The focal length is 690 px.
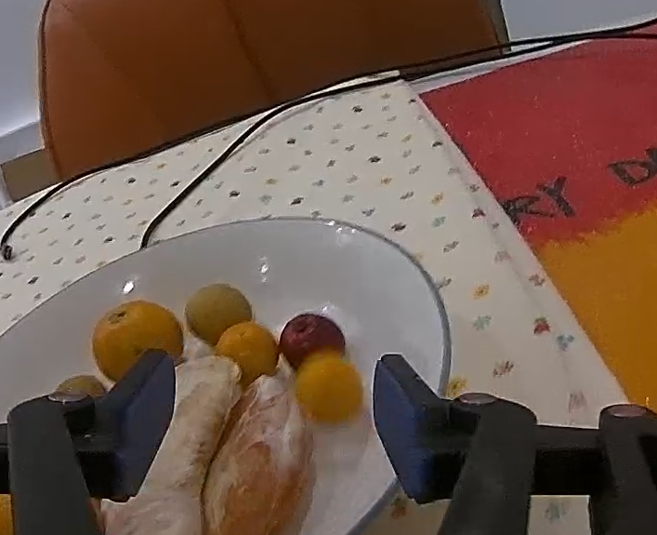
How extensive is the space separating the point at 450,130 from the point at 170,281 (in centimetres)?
20.9

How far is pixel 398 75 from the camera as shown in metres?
0.53

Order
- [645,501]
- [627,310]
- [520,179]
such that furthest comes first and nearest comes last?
[520,179]
[627,310]
[645,501]

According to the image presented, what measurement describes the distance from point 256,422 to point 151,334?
7.6 cm

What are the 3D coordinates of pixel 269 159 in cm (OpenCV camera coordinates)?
(-3.9, -7.3, 46.6)

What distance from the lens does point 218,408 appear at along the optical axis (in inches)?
9.26

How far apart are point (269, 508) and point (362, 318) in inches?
3.40

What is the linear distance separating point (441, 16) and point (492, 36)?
61 millimetres

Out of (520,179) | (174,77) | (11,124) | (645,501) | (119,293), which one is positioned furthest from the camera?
(11,124)

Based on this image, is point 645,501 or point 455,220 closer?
point 645,501

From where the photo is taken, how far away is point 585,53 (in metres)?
0.46

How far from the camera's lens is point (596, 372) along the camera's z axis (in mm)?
224

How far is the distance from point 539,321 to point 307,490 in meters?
0.10

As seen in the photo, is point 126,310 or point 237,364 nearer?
point 237,364

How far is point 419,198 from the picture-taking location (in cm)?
36.2

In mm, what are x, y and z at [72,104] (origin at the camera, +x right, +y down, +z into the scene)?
(-230, -145, 586)

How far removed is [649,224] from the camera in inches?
11.51

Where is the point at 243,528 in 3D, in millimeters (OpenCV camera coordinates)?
(-24, 79, 200)

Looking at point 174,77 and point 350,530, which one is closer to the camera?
point 350,530

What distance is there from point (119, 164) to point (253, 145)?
0.442 ft

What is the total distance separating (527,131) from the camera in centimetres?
39.7

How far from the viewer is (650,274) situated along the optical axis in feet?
0.87

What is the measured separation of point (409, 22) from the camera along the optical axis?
0.69 metres
